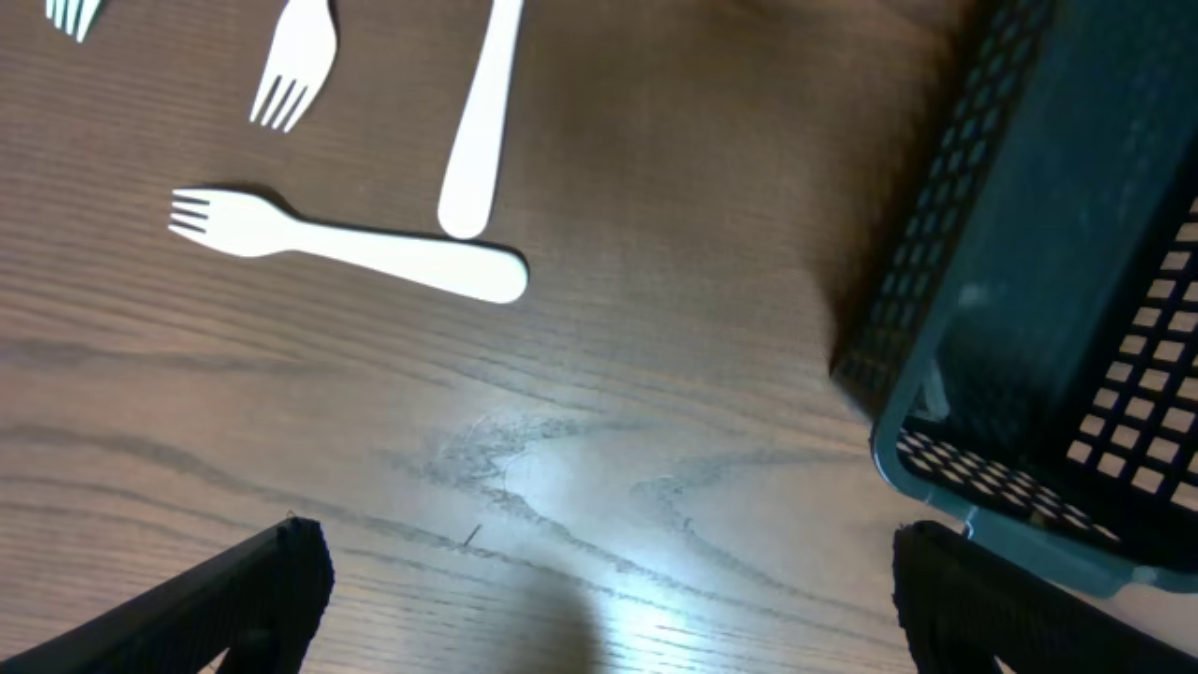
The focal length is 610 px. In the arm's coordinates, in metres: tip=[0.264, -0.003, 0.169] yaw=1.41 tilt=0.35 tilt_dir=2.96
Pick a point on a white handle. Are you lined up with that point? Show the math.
White handle: pixel (472, 270)
Going straight down, the gripper lands at: (596, 370)
Error right in the image: about -0.055 m
Error up in the image: about 0.045 m
Image right, in the arm's axes = (cos(yaw), sin(yaw)) = (cos(1.41), sin(1.41)) = (0.160, 0.987)
Image up, in the arm's axes = (-sin(yaw), cos(yaw)) = (-0.987, 0.160)
Move = error right * image right + error up * image up = -0.055 * (0.160, 0.987) + 0.045 * (-0.987, 0.160) = (-0.053, -0.047) m
Goal = tip + move = (0.264, -0.003) + (-0.053, -0.047) = (0.211, -0.050) m
Distance to move = sqrt((-0.053)^2 + (-0.047)^2) = 0.071 m
Lined up (within 0.02 m)? 0.071 >= 0.02, so no
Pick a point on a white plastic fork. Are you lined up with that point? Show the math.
White plastic fork: pixel (302, 57)
Going straight down, the gripper lands at: (596, 370)
Error right in the image: about -0.127 m
Error up in the image: about 0.134 m
Image right, in the arm's axes = (cos(yaw), sin(yaw)) = (cos(1.41), sin(1.41)) = (0.160, 0.987)
Image up, in the arm's axes = (-sin(yaw), cos(yaw)) = (-0.987, 0.160)
Move = error right * image right + error up * image up = -0.127 * (0.160, 0.987) + 0.134 * (-0.987, 0.160) = (-0.153, -0.104) m
Goal = tip + move = (0.264, -0.003) + (-0.153, -0.104) = (0.111, -0.107) m
Distance to move = sqrt((-0.153)^2 + (-0.104)^2) = 0.185 m
Lined up (within 0.02 m)? 0.185 >= 0.02, so no
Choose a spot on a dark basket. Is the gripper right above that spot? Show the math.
Dark basket: pixel (1017, 371)
Going straight down, the gripper lands at: (596, 370)
Error right in the image: about 0.190 m
Error up in the image: about 0.001 m
Image right, in the arm's axes = (cos(yaw), sin(yaw)) = (cos(1.41), sin(1.41)) = (0.160, 0.987)
Image up, in the arm's axes = (-sin(yaw), cos(yaw)) = (-0.987, 0.160)
Move = error right * image right + error up * image up = 0.190 * (0.160, 0.987) + 0.001 * (-0.987, 0.160) = (0.029, 0.188) m
Goal = tip + move = (0.264, -0.003) + (0.029, 0.188) = (0.293, 0.185) m
Distance to move = sqrt(0.029^2 + 0.188^2) = 0.190 m
Lined up (within 0.02 m)? 0.190 >= 0.02, so no
